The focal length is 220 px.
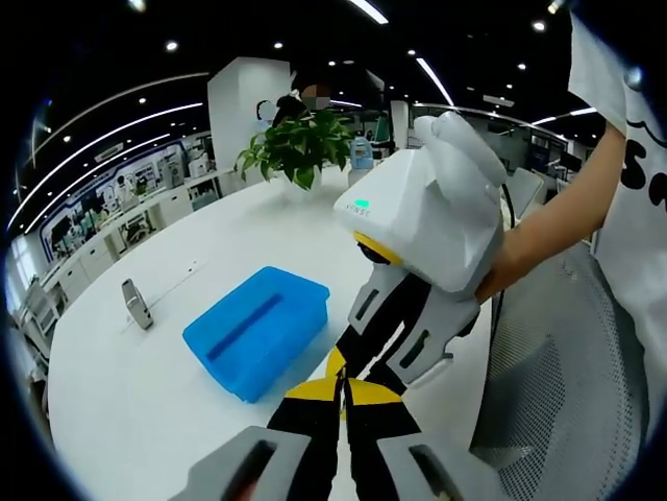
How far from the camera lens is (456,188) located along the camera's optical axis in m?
0.063

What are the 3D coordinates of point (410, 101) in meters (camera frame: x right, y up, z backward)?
(1.678, 4.362, -4.304)

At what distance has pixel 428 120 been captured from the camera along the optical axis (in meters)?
0.073

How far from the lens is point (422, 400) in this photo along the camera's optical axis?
0.191 meters

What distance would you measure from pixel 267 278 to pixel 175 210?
2.455 m

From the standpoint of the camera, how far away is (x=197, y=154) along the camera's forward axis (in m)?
3.675

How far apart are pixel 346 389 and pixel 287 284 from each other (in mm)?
227

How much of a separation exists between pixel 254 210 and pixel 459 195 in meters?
0.768

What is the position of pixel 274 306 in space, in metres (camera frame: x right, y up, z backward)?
(-0.107, -0.055, -0.318)

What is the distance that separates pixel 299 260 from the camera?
0.426 metres

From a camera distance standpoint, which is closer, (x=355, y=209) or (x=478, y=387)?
(x=355, y=209)

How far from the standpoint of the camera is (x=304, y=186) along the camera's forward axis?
0.638 m

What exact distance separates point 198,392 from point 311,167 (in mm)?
627

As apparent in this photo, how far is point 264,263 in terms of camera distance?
0.423 meters

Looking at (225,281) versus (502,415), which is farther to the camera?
(225,281)

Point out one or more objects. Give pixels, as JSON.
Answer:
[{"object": "mesh chair", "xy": [563, 397]}]

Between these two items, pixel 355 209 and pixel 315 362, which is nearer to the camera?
pixel 355 209

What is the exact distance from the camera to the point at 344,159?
2.201ft
